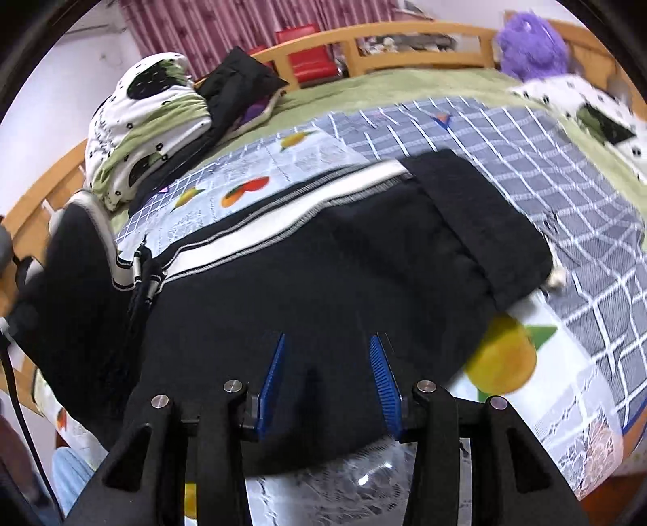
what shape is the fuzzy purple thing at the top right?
it's a rounded, roughly ball-like lump.
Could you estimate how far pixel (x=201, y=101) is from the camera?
Somewhere near 54.7 centimetres.
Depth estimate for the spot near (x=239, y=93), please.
55.9 centimetres from the camera.
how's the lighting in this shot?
bright and fairly even
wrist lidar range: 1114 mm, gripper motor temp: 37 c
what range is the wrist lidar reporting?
the wrist lidar reads 1114 mm.
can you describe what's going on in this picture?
a black garment with a white band is spread out on a bed covered with a patterned sheet, with a two-jawed gripper reaching in from the bottom. the bed has a wooden rail around it, and there are some bundled fabrics, a purple fuzzy item and pinkish curtains toward the back.
